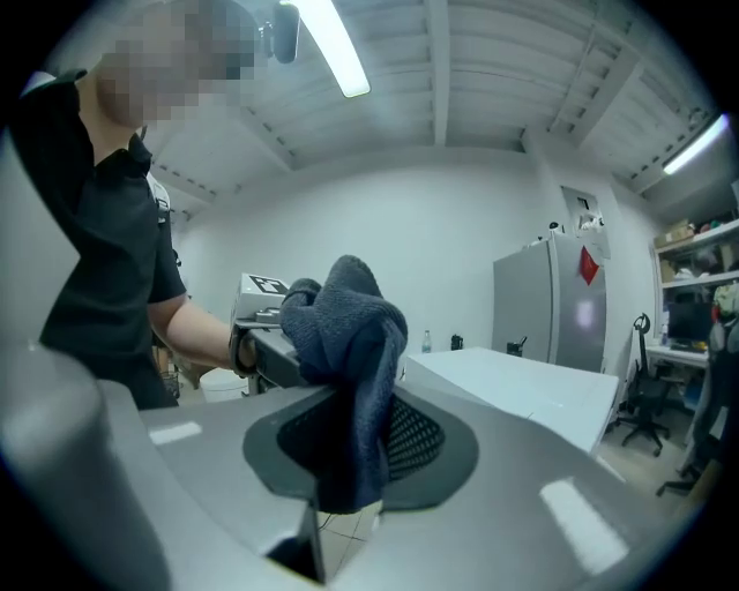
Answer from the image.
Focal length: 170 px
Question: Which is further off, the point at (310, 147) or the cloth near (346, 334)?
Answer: The point at (310, 147).

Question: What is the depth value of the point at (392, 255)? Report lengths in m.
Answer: 1.379 m.

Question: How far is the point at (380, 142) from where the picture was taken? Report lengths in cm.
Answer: 149.7 cm.

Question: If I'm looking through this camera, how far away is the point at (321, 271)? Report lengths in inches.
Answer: 60.2 in.

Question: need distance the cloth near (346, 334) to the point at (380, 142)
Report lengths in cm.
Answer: 214.8 cm.

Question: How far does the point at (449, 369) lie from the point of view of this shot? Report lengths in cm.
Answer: 37.0 cm.

